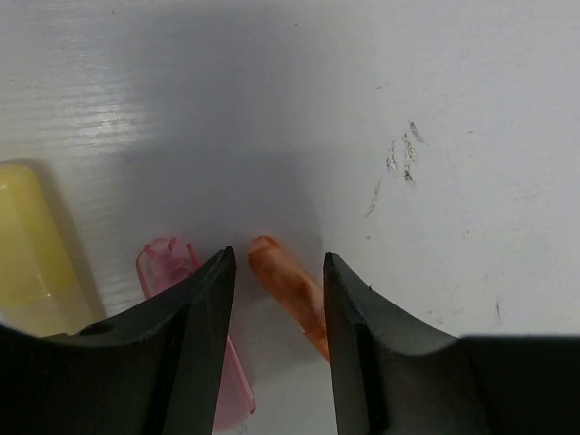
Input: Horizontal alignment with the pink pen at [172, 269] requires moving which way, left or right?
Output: left
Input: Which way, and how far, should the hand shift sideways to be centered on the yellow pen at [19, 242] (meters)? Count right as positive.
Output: -0.079
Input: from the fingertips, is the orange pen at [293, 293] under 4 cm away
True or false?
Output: true
